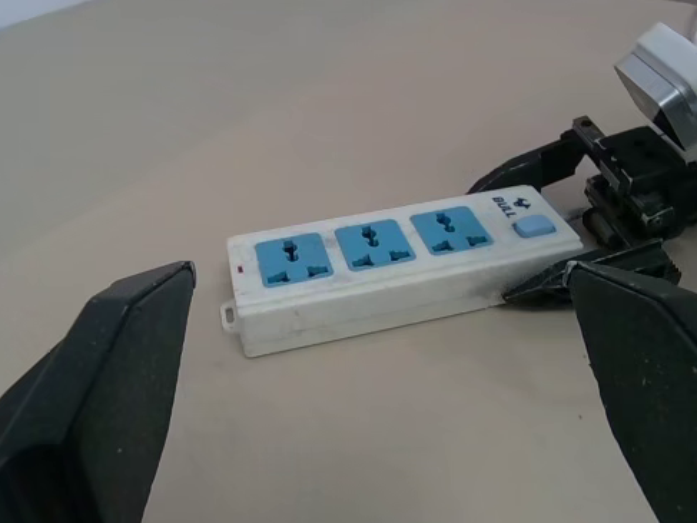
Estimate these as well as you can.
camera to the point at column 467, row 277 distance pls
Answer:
27.3 cm.
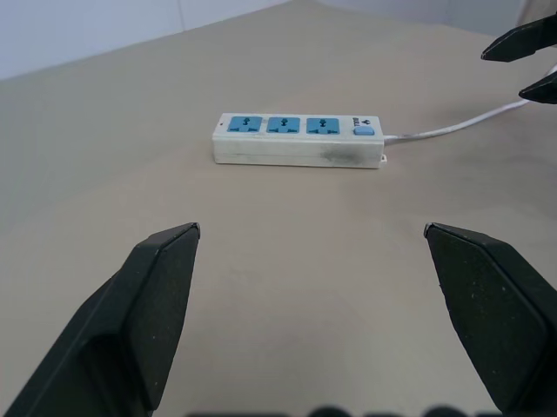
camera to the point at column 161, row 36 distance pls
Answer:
70.0 cm.
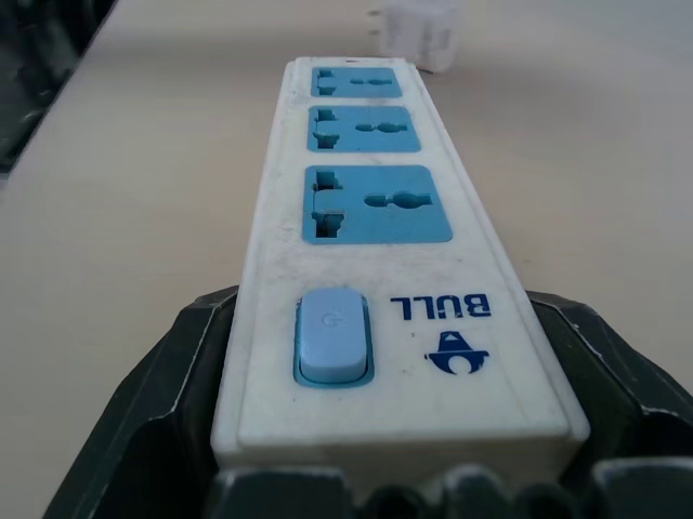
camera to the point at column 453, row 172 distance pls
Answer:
10.8 cm.
